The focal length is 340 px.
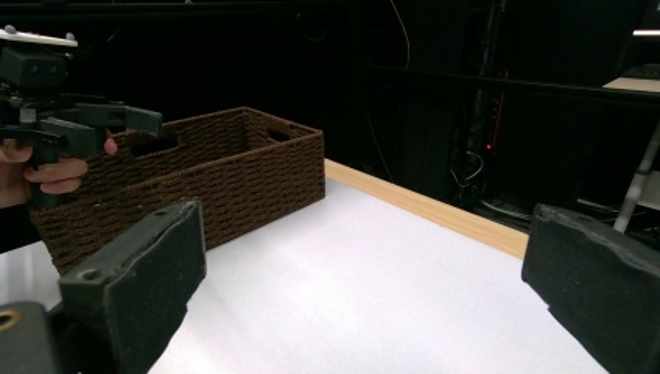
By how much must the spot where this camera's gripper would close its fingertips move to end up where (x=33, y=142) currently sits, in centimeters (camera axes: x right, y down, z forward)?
(-24.0, -4.1, 15.0)

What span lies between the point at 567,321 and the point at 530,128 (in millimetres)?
1619

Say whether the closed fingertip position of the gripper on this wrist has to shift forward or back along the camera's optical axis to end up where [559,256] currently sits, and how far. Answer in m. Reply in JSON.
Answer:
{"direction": "back", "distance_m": 0.035}

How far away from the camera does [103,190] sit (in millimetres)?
566

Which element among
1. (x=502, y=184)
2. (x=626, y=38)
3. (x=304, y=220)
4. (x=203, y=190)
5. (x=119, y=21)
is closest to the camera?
(x=203, y=190)

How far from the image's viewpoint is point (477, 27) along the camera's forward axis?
1477 millimetres

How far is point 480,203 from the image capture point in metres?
1.743

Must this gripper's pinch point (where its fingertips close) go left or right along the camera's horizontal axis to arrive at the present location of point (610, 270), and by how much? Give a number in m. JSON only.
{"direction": "right", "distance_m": 0.046}

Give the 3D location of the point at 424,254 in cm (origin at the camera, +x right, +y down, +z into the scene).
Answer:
(12.6, 9.0, 44.9)

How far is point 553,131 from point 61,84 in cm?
157.5

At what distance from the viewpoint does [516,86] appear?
100.2 cm

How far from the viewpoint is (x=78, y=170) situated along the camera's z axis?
346mm

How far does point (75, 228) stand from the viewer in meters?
0.359

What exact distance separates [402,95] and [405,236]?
1153mm

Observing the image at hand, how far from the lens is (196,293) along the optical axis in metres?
0.403

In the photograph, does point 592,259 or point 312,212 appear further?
point 312,212

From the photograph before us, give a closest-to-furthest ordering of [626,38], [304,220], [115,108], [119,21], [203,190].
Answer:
[115,108] → [203,190] → [304,220] → [119,21] → [626,38]

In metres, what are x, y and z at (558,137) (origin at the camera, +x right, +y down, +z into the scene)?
(0.927, -0.198, 1.362)

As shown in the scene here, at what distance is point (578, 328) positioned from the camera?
0.074 metres

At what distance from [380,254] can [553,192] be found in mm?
1331

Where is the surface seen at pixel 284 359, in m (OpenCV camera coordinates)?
(-0.043, 0.164, 0.320)

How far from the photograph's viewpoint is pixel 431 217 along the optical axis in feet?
1.863

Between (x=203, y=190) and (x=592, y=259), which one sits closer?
(x=592, y=259)

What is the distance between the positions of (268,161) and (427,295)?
28.0cm

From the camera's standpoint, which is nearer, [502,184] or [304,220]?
[304,220]

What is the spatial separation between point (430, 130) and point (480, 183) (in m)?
0.477

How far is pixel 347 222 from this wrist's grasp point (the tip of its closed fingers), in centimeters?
42.0
